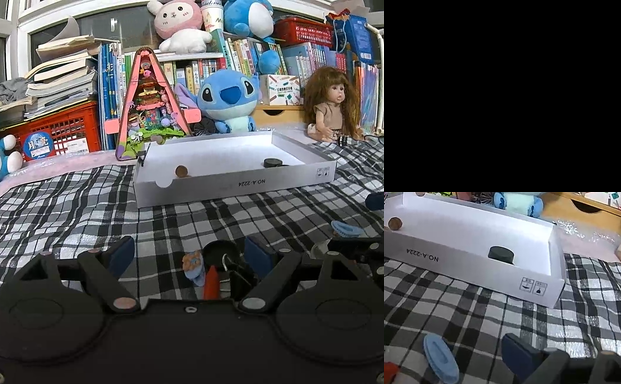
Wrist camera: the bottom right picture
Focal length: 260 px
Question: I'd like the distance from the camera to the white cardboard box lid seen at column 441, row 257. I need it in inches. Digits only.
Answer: 10.3

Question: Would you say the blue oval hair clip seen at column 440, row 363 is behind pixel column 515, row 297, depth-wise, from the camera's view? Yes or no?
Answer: no

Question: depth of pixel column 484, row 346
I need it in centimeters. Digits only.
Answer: 20.0

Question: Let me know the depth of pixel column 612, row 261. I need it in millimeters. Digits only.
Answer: 484

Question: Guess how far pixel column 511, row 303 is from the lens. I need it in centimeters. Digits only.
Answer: 26.0

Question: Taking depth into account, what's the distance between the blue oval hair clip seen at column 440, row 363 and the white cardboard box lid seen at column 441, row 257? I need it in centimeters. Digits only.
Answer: 13.0

